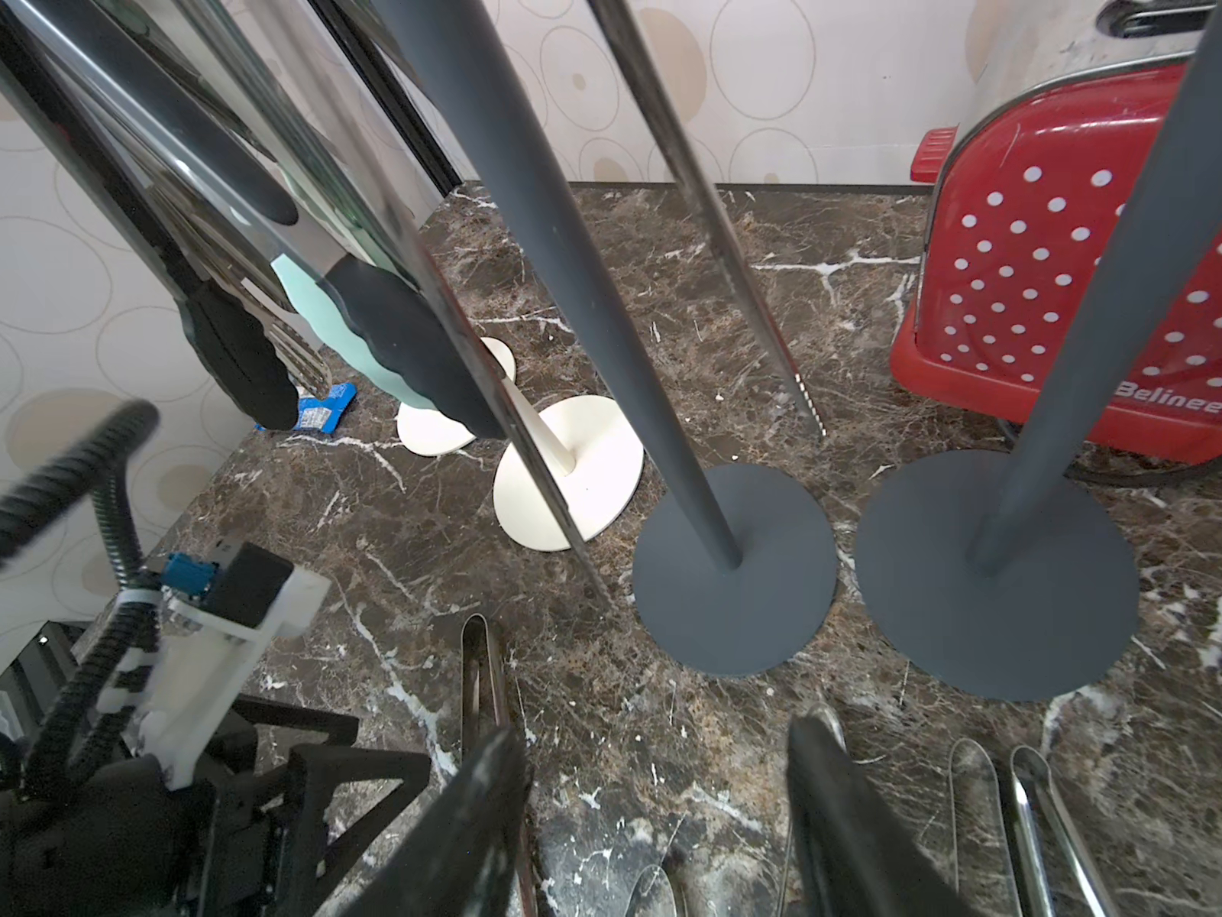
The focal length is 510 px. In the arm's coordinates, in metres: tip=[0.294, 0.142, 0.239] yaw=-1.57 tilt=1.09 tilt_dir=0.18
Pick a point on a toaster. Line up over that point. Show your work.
Toaster: pixel (1035, 238)
Where the gripper would land: (790, 803)
Error right in the image: about 0.154 m
Error up in the image: about 0.201 m
Image right, in the arm's axes = (cos(yaw), sin(yaw)) = (cos(-1.57), sin(-1.57)) = (0.001, -1.000)
Image up, in the arm's axes = (-sin(yaw), cos(yaw)) = (1.000, 0.001)
Move = error right * image right + error up * image up = 0.154 * (0.001, -1.000) + 0.201 * (1.000, 0.001) = (0.201, -0.154) m
Goal = tip + move = (0.294, 0.142) + (0.201, -0.154) = (0.495, -0.012) m
Length of the move = sqrt(0.201^2 + (-0.154)^2) = 0.253 m
Lined up to begin with (within 0.02 m)? 0.253 >= 0.02, so no
